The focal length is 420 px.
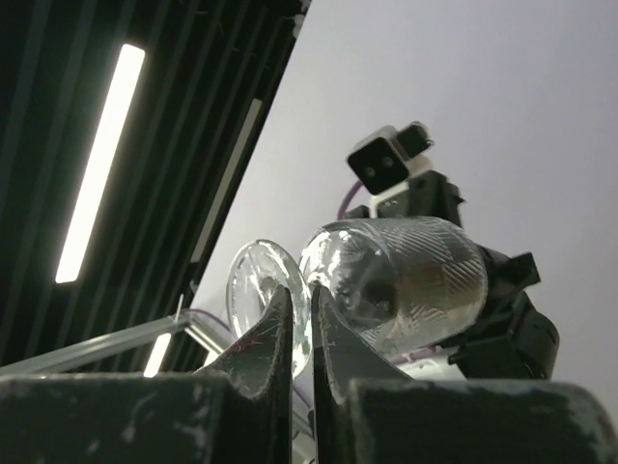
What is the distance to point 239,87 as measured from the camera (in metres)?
2.556

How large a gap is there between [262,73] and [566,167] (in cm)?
230.9

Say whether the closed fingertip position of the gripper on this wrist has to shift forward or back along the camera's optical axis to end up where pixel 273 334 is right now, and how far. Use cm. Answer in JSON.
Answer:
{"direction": "back", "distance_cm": 5.3}

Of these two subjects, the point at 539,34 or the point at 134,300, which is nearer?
the point at 539,34

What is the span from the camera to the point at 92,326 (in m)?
2.388

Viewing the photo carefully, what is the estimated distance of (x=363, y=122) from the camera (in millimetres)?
806

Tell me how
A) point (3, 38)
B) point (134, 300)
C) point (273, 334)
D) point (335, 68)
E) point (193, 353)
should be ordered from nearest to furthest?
point (273, 334), point (335, 68), point (3, 38), point (134, 300), point (193, 353)

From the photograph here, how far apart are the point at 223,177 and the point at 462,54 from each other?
87.40 inches

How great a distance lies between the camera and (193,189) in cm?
259.9

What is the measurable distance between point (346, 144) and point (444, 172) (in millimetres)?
202

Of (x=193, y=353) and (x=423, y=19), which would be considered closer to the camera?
(x=423, y=19)

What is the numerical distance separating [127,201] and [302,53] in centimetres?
169.2

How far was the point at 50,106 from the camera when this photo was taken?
5.606 ft

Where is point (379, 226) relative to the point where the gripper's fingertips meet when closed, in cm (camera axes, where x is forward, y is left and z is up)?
(5.2, -3.4, 2.4)

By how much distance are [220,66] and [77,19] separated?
0.826 meters

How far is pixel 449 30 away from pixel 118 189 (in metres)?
1.903

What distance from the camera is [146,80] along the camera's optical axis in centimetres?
203.7

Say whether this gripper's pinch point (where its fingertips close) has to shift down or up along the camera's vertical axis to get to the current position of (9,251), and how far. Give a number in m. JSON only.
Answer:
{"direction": "down", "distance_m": 0.064}

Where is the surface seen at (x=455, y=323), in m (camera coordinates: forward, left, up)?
(0.210, -0.074, -0.046)

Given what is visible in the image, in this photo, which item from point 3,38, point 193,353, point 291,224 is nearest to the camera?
point 291,224

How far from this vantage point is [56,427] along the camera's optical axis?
3.1 centimetres

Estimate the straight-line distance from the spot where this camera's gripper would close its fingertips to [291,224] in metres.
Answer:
0.753

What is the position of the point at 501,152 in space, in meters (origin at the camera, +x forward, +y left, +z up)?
(0.689, -0.322, 0.133)

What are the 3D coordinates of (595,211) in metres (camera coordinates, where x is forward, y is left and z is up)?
(0.628, -0.441, 0.032)

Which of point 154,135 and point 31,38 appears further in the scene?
point 154,135

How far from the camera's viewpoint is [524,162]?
67.3 cm

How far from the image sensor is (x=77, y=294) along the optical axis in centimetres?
221.9
